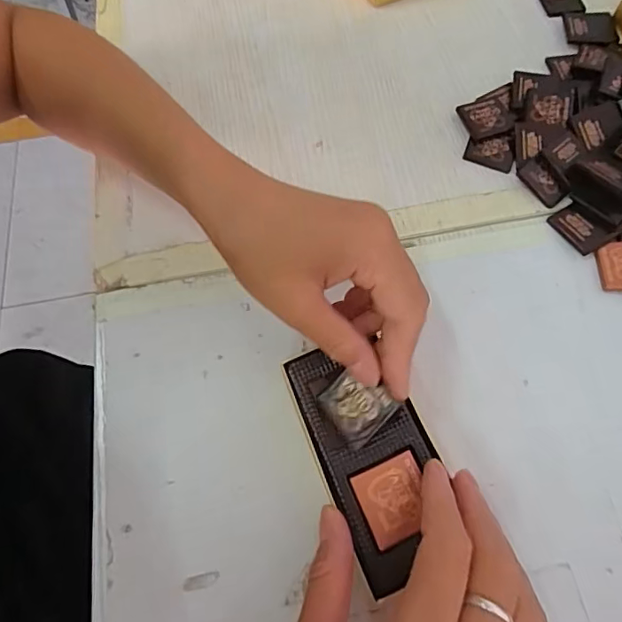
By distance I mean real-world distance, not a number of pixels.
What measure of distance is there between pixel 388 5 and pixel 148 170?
28.3 centimetres

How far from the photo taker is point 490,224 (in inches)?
13.23

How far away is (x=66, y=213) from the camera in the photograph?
47.41 inches

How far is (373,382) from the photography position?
256 millimetres

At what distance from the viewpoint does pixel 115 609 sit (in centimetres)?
27.2

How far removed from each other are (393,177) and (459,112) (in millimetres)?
74

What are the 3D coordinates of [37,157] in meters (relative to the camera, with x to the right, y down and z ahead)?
(-0.705, -0.402, 1.271)

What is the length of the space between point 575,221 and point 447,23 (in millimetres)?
207

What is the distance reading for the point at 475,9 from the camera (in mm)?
405

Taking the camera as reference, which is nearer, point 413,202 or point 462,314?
point 462,314

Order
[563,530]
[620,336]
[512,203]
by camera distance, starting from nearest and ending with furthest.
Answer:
1. [563,530]
2. [620,336]
3. [512,203]

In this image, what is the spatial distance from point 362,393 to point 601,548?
144mm

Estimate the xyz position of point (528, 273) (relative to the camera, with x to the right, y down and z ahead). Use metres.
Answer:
(0.135, -0.025, 0.315)

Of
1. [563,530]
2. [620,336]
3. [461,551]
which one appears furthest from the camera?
[620,336]

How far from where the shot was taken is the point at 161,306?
0.321 m

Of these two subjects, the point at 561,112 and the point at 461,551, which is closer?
the point at 461,551

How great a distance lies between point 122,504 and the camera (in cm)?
28.6

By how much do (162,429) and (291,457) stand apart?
0.238ft

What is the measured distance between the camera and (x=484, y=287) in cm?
30.9

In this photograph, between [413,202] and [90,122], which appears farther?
[413,202]

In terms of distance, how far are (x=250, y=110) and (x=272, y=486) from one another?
0.262 m

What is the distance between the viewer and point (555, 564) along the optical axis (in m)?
0.276

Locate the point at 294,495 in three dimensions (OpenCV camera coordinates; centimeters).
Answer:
(-0.9, 9.3, 28.5)
